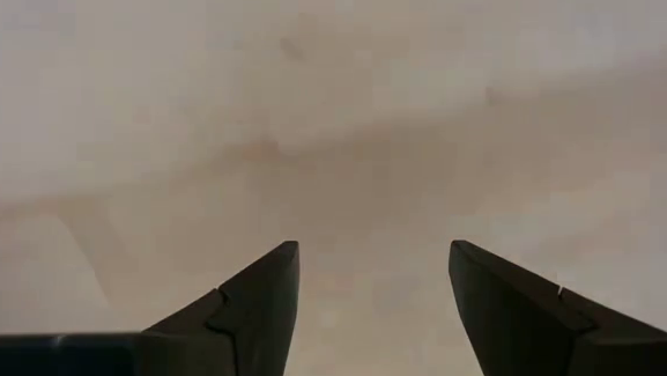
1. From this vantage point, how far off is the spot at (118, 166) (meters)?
0.149 m
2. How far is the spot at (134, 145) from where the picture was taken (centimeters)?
14.7 cm
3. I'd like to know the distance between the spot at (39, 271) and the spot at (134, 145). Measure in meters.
0.071 m
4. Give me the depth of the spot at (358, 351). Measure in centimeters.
19.0 cm
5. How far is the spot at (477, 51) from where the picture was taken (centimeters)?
15.0 cm
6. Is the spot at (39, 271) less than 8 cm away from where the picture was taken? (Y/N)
N
